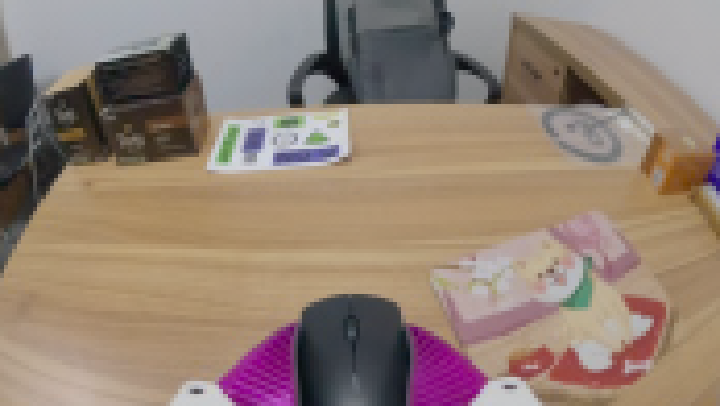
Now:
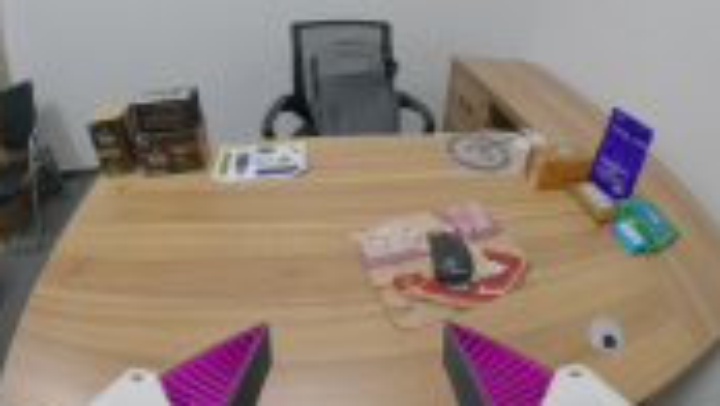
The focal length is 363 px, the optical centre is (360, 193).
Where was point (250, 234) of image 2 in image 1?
[260, 270]
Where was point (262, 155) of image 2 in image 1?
[284, 130]
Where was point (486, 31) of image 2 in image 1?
out of view
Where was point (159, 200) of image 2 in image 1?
[130, 204]
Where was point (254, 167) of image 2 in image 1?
[271, 150]
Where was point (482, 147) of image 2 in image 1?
[586, 126]
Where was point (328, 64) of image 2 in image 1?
[369, 16]
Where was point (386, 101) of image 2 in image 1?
[441, 62]
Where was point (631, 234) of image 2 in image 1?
out of view
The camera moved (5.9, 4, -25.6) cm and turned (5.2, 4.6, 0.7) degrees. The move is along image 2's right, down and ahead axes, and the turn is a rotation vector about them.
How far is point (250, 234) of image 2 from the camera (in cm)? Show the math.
Same point in image 1: (260, 270)
Lens distortion: small
Corrected for the turn = (260, 270) rotated by (-5.2, -4.6, -0.7) degrees = (226, 309)
Parallax in y = 309 − 234 = 75 px
Pixels from centre = 309 − 193 = 116 px
Depth = (focal length × move down − pixels from centre × move ahead) / parallax = (363 × 4 − 116 × (-25.6)) / 75 = (1452 − (-2969.6)) / 75 = 4421.6 / 75 = 59.0 cm
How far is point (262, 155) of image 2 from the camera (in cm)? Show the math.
Same point in image 1: (284, 130)
Lens distortion: small
Corrected for the turn = (284, 130) rotated by (-5.2, -4.6, -0.7) degrees = (253, 164)
Parallax in x = 253 − 262 = -9 px, too small to triangulate
Depth by eye ≈ 79.0 cm
